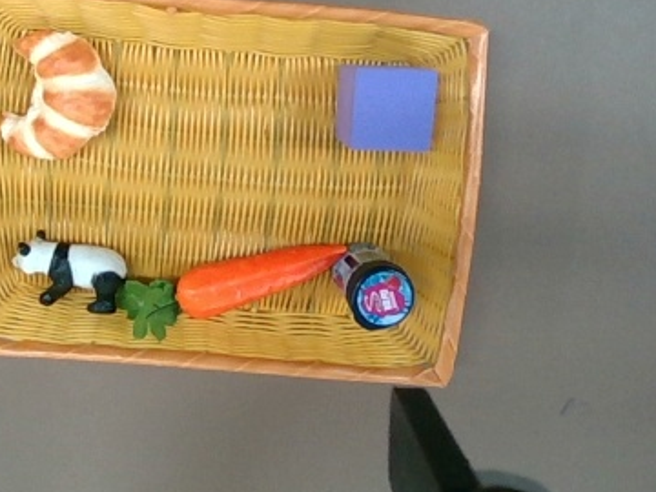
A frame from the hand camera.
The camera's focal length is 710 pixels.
Input: Forward gap along the gripper's axis between gripper tips and the basket at <217, 163>?
Output: 42.1 centimeters
Input: how far to the croissant at <71, 101> from the fingertips
Output: 38.7 centimeters
Input: Would the tool's pointing direction hit within 1 centimeter of the basket at <217, 163>?
Output: no
